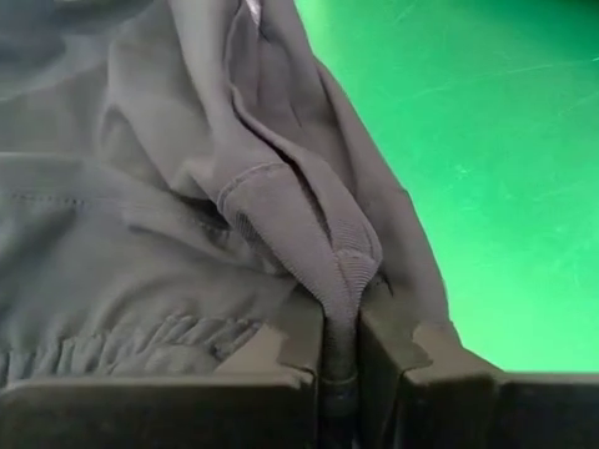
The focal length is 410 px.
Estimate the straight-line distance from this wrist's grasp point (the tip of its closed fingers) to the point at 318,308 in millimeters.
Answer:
30

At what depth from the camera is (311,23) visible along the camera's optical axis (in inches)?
11.20

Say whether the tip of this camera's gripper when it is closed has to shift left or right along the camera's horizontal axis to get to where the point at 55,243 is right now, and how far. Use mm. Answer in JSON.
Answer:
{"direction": "left", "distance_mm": 102}

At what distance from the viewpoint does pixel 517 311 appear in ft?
0.52

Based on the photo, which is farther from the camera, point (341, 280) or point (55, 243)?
point (55, 243)

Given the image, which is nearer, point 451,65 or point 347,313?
point 347,313

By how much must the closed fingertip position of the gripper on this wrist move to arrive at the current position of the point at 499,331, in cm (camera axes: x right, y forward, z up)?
(6.8, 4.4, -2.2)

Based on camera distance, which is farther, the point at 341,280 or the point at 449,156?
the point at 449,156

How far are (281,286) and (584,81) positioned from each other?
212mm

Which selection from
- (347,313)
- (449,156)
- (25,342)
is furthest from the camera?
(449,156)

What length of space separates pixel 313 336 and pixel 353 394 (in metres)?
0.03

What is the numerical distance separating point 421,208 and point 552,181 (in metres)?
0.06

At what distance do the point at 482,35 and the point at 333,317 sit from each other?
24.9cm

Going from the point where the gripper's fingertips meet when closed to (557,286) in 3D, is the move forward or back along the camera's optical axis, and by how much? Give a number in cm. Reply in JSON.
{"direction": "forward", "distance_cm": 5.2}

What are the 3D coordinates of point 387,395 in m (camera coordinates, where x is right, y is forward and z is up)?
(0.015, 0.070, -0.029)

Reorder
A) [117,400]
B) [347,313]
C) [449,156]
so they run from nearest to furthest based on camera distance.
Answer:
[117,400] → [347,313] → [449,156]

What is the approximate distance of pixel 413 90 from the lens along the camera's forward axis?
235mm

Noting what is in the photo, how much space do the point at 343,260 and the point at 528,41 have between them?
0.776 feet

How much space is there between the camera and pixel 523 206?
0.604ft

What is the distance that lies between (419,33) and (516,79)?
7.0 cm

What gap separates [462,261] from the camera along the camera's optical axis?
0.561ft

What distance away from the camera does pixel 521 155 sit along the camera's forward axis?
201mm

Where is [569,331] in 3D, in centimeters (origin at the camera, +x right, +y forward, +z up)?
(10.0, 15.1, -4.0)

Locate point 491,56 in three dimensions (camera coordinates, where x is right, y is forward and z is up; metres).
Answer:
(0.116, 0.246, 0.102)

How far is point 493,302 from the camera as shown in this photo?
16.0cm

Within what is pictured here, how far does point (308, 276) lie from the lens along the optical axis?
93 mm

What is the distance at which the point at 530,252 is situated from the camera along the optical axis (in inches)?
6.72
